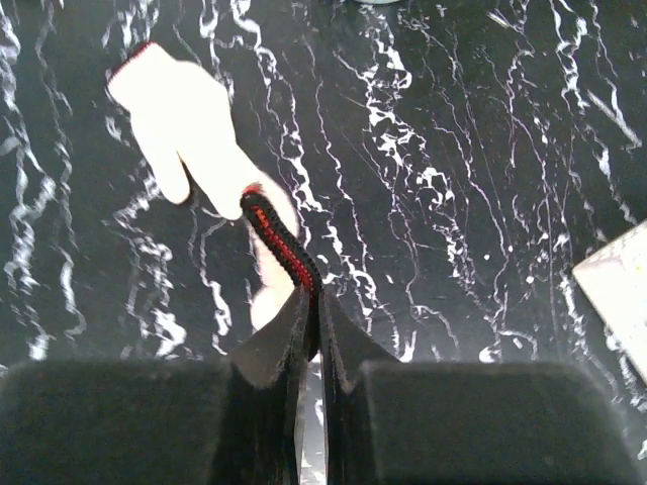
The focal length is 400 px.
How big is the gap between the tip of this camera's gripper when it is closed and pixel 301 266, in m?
0.013

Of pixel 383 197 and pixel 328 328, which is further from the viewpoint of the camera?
pixel 383 197

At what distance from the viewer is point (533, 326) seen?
391 millimetres

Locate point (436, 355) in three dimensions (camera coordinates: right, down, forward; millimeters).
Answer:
(117, 106, 385)

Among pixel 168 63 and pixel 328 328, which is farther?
pixel 168 63

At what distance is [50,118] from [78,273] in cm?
16.9

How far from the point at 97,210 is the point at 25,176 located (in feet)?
0.280

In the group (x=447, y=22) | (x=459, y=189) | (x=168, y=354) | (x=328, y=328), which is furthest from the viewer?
(x=447, y=22)

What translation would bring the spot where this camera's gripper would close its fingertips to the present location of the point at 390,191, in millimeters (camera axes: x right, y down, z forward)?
(78, -75, 260)

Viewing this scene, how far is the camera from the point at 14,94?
0.417 m

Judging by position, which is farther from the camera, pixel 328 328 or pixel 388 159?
pixel 388 159

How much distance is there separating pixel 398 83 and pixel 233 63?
181 mm

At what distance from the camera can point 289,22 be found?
0.437 metres

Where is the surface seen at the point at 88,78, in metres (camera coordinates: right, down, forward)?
(-0.244, -0.180, 0.421)

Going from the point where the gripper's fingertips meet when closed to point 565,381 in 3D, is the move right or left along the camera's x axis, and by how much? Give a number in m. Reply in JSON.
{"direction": "right", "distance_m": 0.022}

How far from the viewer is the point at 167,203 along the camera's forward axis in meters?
0.402

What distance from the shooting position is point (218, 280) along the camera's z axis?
0.392m

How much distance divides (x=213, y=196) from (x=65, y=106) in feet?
0.630

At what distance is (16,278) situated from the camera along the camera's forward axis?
0.387 meters

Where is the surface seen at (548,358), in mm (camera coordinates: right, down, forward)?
(230, 111, 387)

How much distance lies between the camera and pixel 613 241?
0.398 m

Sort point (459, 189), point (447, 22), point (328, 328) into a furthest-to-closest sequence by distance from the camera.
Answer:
point (447, 22), point (459, 189), point (328, 328)

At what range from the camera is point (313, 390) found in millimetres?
377

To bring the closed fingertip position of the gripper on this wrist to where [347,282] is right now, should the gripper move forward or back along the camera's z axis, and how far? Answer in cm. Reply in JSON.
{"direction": "forward", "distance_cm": 24.5}

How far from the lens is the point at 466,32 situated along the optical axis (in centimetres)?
44.0

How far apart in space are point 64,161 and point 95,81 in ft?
0.306

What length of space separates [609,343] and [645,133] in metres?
0.231
